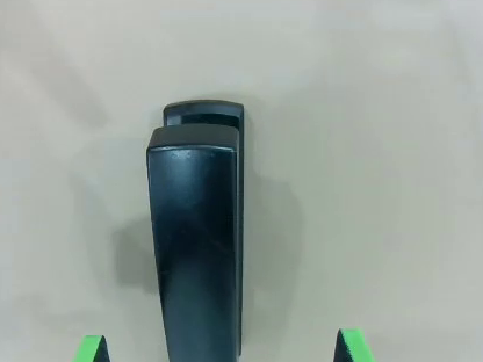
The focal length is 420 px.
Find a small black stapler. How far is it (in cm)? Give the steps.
Position in the image: (197, 255)
Edge pixels: (154, 243), (242, 244)
Span in pixels = √((242 − 154)² + (244 − 243)²) = 88 px
True span ≈ 2.9 cm
Depth = focal length × true span / span in pixels = 420 × 2.9 / 88 = 13.8 cm
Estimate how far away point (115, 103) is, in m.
0.170
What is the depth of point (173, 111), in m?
0.163
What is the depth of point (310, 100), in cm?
16.7
